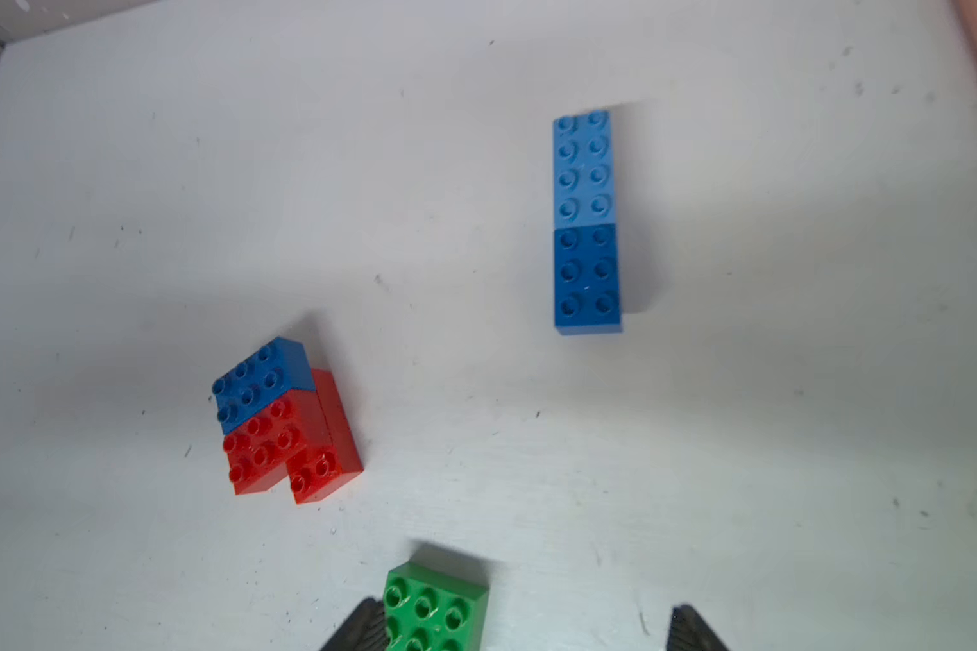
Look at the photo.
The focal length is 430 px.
To grasp the red studded plastic brick near (285, 428), the gripper must open about 2.8 cm.
The direct distance between the green brick near (434, 605) and the red studded plastic brick near (285, 428) works out to 11.0 cm.
The distance from the camera to the darker blue studded plastic brick near (276, 372) is 22.9 cm.
